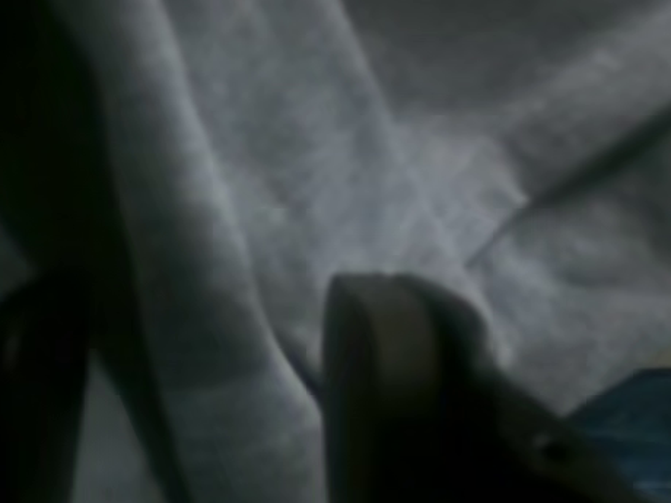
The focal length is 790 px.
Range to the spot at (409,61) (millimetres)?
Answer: 202 millimetres.
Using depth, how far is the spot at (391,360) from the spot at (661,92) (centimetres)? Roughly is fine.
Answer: 17 centimetres.
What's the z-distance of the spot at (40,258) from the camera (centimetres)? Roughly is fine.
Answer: 14 centimetres.
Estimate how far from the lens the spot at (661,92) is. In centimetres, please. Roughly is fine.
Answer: 23 centimetres.
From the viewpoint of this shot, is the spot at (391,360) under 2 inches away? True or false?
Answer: False.
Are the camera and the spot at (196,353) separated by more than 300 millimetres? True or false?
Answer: False.
